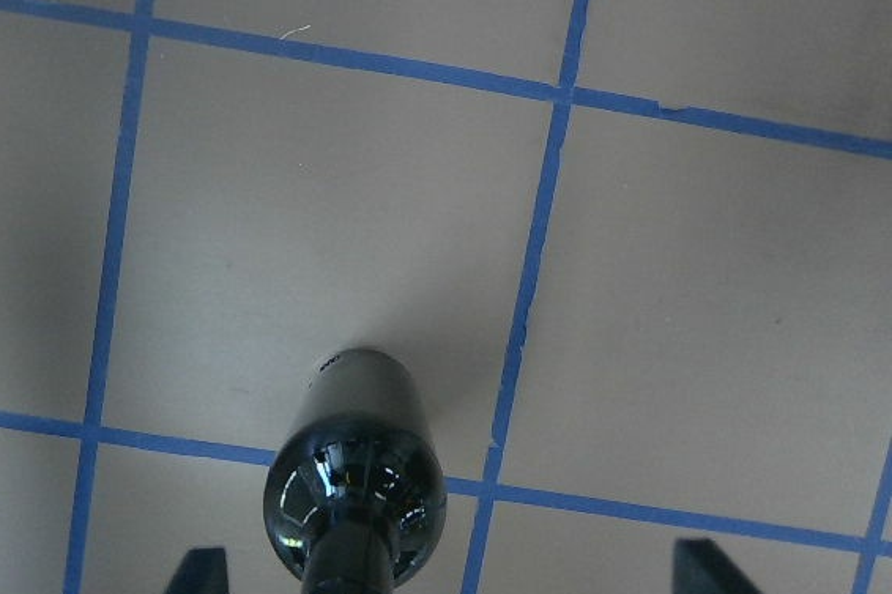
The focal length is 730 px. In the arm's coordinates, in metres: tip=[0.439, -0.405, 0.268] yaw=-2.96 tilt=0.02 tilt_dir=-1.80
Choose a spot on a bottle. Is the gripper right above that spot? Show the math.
Bottle: at (353, 487)
Going straight down, the gripper lands at: (408, 355)
Offset right in the image ≈ -0.026 m
Offset up in the image ≈ -0.021 m
Image right, in the arm's axes = (cos(yaw), sin(yaw)) = (cos(-2.96), sin(-2.96)) = (-0.984, -0.181)
Image up, in the arm's axes = (-sin(yaw), cos(yaw)) = (0.181, -0.984)
Move = offset right × image right + offset up × image up = -0.026 × (-0.984, -0.181) + (-0.021) × (0.181, -0.984) = (0.022, 0.025) m
New position = tip + move = (0.439, -0.405) + (0.022, 0.025) = (0.461, -0.380) m
Distance to move = √(0.022² + 0.025²) = 0.033 m
Lined up (within 0.02 m)? 0.033 ≥ 0.02, so no
